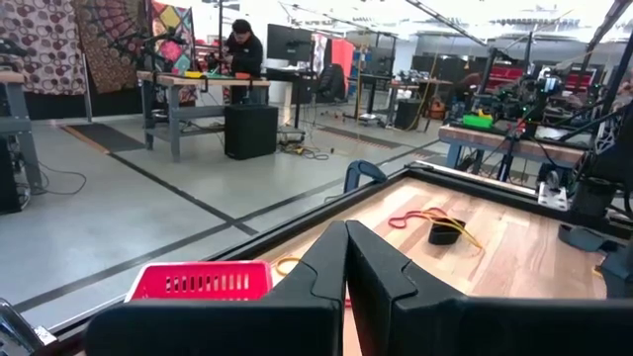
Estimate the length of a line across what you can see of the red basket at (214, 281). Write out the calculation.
Actual size ≈ 11.2 cm
Edges: (134, 281), (271, 280)
Size in pixels = √((271 − 134)² + (281 − 280)²) = 137 px
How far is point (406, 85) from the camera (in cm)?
508.7
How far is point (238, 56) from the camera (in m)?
3.22
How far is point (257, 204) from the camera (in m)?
2.62
